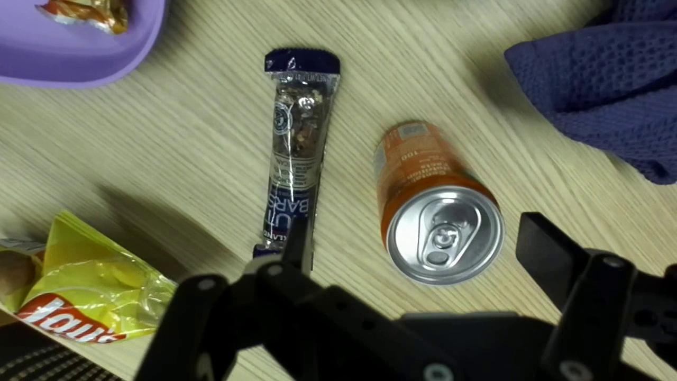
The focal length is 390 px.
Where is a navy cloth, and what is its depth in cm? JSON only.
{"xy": [595, 72], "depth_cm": 20.2}
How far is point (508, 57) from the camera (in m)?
0.207
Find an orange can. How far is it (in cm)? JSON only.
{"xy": [442, 229], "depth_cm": 17.6}
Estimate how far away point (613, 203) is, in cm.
28.2
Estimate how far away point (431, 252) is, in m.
0.181
